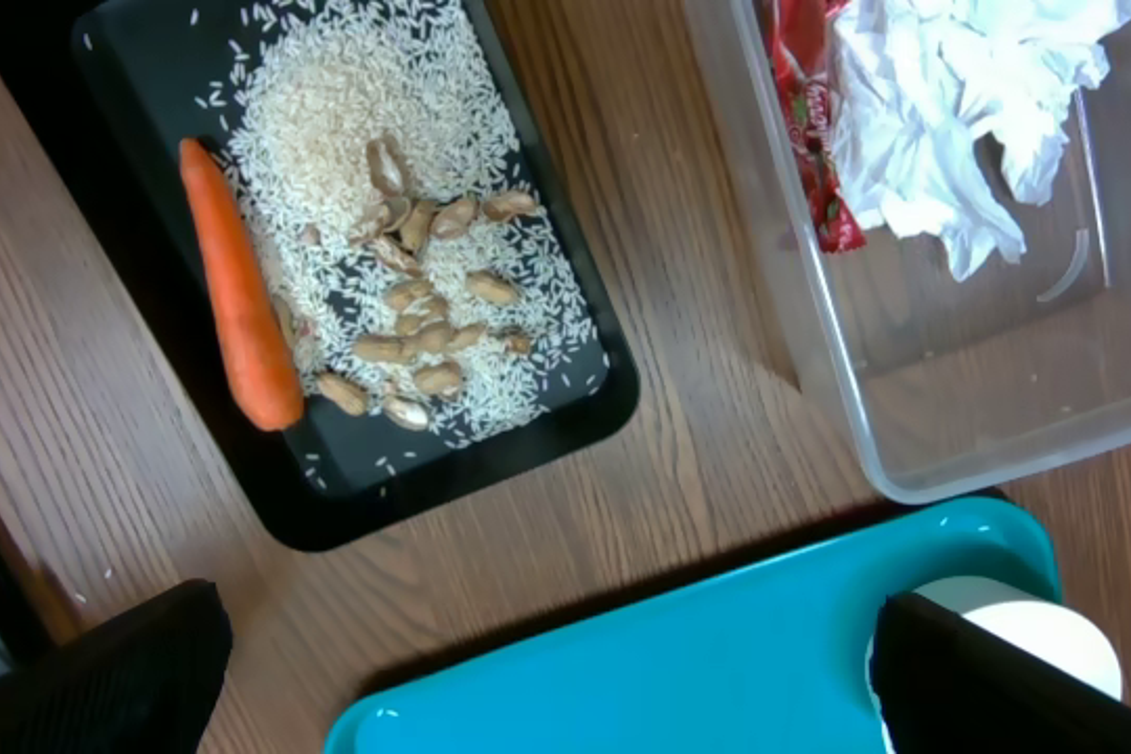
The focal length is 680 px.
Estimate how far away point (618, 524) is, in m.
0.363
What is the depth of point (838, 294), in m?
0.334
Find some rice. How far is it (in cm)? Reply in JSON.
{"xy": [375, 74], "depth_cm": 29.7}
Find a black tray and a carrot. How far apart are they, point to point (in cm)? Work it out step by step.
Black tray: at (112, 143), depth ≈ 30.0 cm
Carrot: at (260, 373), depth ≈ 30.9 cm
Offset across the image ≈ 12.1 cm
Depth offset = 30.9 - 30.0 = 0.9 cm
Straight-line distance = √(offset across the image² + depth offset²) = √(12.1² + 0.9²) = 12.1 cm
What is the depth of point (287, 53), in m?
0.293
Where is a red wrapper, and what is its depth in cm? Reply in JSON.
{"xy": [799, 30], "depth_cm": 27.1}
